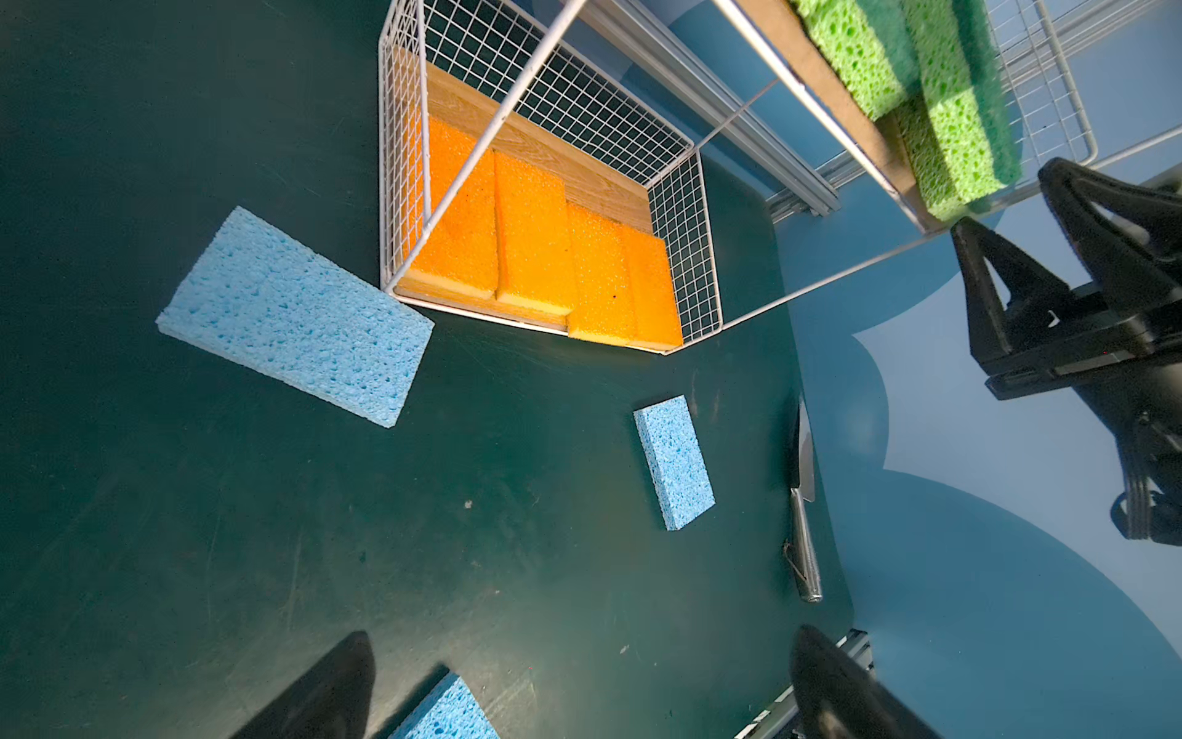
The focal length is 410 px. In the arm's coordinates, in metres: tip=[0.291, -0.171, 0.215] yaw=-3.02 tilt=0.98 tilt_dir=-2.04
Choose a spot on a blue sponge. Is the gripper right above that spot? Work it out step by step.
Blue sponge: pixel (268, 306)
Where the gripper would land: (364, 567)
Error right in the picture ≈ -0.070 m
Error up in the picture ≈ 0.129 m
Picture right, in the arm's axes = (cos(yaw), sin(yaw)) = (cos(-3.02), sin(-3.02)) = (-0.993, -0.121)
Picture up, in the arm's axes = (-sin(yaw), cos(yaw)) = (0.121, -0.993)
Move = error right × picture right + error up × picture up = -0.070 × (-0.993, -0.121) + 0.129 × (0.121, -0.993) = (0.085, -0.120) m
Goal = tip + move = (0.291, -0.171) + (0.085, -0.120) = (0.376, -0.291) m
Distance to move = √(0.085² + (-0.120)²) = 0.147 m
Lined up (within 0.02 m)? 0.147 ≥ 0.02, so no
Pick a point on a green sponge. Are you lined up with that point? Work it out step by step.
Green sponge: pixel (859, 37)
Where the gripper would land: (364, 567)
Error right in the picture ≈ 0.076 m
Error up in the picture ≈ 0.178 m
Picture right, in the arm's axes = (cos(yaw), sin(yaw)) = (cos(-3.02), sin(-3.02)) = (-0.993, -0.121)
Picture up, in the arm's axes = (-sin(yaw), cos(yaw)) = (0.121, -0.993)
Move = error right × picture right + error up × picture up = 0.076 × (-0.993, -0.121) + 0.178 × (0.121, -0.993) = (-0.054, -0.186) m
Goal = tip + move = (0.291, -0.171) + (-0.054, -0.186) = (0.237, -0.357) m
Distance to move = √((-0.054)² + (-0.186)²) = 0.194 m
Lined up (within 0.02 m)? 0.194 ≥ 0.02, so no
